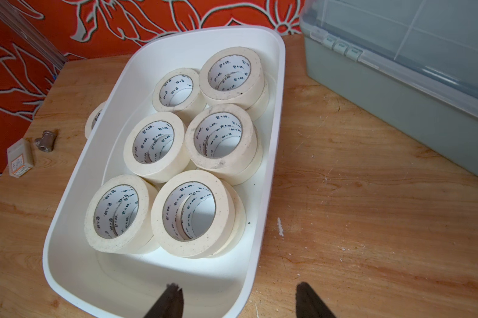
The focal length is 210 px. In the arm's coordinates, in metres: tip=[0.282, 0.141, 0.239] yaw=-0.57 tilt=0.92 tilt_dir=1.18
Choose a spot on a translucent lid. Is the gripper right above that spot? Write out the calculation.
Translucent lid: pixel (468, 42)
Spot straight below the gripper: (275, 286)
Error right in the picture ≈ 0.210 m
Error up in the picture ≈ 0.201 m
Picture right, in the arm's axes = (cos(yaw), sin(yaw)) = (cos(-0.57), sin(-0.57)) = (0.842, -0.540)
Picture up, in the arm's axes = (-sin(yaw), cos(yaw)) = (0.540, 0.842)
Move = error right * picture right + error up * picture up = 0.210 * (0.842, -0.540) + 0.201 * (0.540, 0.842) = (0.285, 0.056) m
Target = tip + move = (0.282, 0.141) + (0.285, 0.056) = (0.567, 0.197) m
Length of the move = sqrt(0.285^2 + 0.056^2) = 0.290 m
Lined up (within 0.02 m)? 0.290 >= 0.02, so no
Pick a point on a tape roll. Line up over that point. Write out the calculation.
Tape roll: pixel (118, 225)
Spot straight below the gripper: (275, 286)
Error right in the picture ≈ -0.264 m
Error up in the picture ≈ 0.087 m
Picture right, in the arm's axes = (cos(yaw), sin(yaw)) = (cos(-0.57), sin(-0.57)) = (0.842, -0.540)
Picture up, in the arm's axes = (-sin(yaw), cos(yaw)) = (0.540, 0.842)
Move = error right * picture right + error up * picture up = -0.264 * (0.842, -0.540) + 0.087 * (0.540, 0.842) = (-0.175, 0.216) m
Target = tip + move = (0.282, 0.141) + (-0.175, 0.216) = (0.107, 0.357) m
Length of the move = sqrt((-0.175)^2 + 0.216^2) = 0.278 m
Lined up before moving (within 0.02 m)? 0.278 >= 0.02, so no
